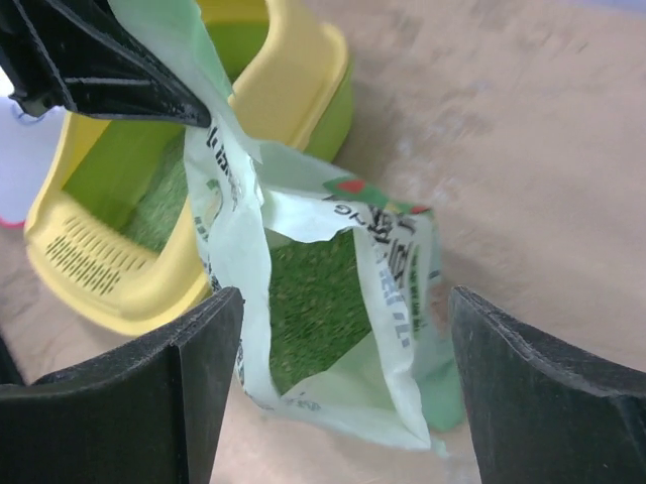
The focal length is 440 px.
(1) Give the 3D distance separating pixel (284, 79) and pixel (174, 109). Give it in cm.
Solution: 14.8 centimeters
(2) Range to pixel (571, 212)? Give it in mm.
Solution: 359 millimeters
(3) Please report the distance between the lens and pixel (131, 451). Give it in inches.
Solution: 3.0 inches
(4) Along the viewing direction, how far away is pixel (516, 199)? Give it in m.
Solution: 0.384 meters
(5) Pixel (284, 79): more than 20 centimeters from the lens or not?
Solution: yes
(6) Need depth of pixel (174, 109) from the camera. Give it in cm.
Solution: 25.2 centimeters
